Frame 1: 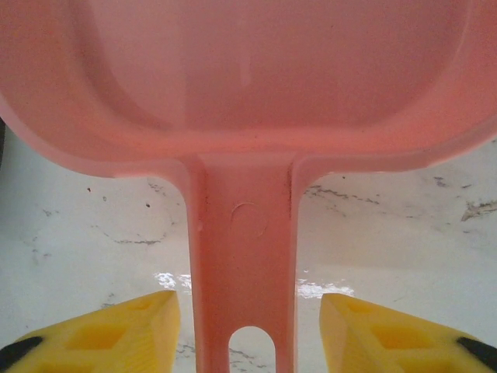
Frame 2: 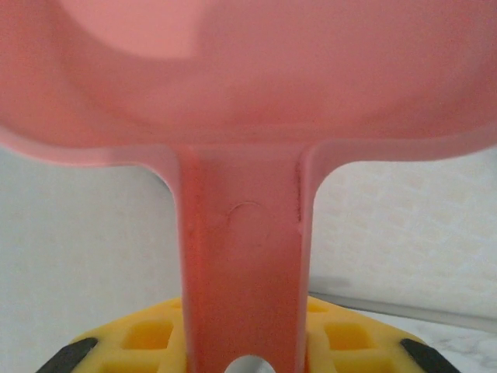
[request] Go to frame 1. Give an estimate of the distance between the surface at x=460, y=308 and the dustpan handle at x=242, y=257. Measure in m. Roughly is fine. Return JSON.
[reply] {"value_m": 0.09}
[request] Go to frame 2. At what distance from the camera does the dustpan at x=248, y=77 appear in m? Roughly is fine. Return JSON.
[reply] {"value_m": 0.09}
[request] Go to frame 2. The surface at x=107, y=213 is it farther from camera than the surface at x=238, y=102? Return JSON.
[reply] {"value": true}
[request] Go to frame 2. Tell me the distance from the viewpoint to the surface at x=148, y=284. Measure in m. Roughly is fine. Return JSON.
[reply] {"value_m": 0.73}
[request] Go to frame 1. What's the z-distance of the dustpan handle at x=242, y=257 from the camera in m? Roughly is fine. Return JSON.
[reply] {"value_m": 0.06}
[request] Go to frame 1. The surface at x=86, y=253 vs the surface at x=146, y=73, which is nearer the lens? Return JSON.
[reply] {"value": "surface at x=146, y=73"}
